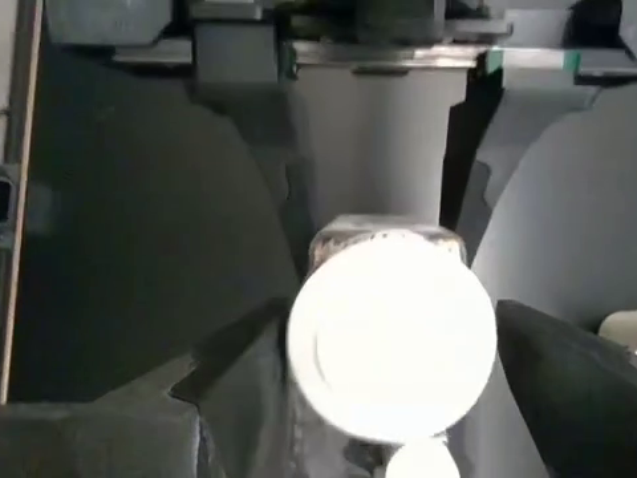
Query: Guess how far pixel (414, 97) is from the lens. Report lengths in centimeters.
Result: 39.0 centimeters
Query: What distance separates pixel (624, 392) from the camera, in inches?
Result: 2.2 inches
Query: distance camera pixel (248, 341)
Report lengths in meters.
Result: 0.080 meters
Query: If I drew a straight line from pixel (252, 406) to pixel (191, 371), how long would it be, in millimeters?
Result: 19 millimeters
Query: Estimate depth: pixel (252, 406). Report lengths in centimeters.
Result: 8.3 centimeters
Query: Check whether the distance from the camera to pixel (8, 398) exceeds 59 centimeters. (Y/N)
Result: N
